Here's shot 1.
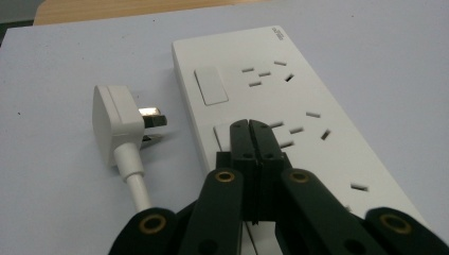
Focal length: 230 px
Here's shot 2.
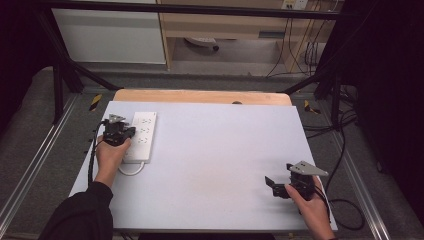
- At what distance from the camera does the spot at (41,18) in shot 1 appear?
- 246 millimetres
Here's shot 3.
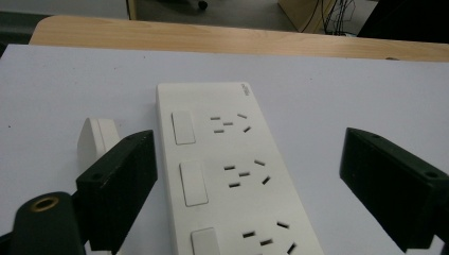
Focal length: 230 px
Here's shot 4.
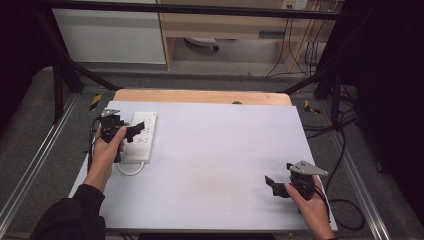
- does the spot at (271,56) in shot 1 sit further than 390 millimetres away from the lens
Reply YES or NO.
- NO
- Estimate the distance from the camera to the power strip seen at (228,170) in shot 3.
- 159 millimetres
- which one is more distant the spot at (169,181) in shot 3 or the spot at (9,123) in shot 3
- the spot at (9,123) in shot 3
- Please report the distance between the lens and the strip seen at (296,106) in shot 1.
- 134 millimetres
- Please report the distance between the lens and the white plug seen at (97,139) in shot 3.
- 139 millimetres
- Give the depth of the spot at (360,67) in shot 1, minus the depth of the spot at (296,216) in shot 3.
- 45 millimetres
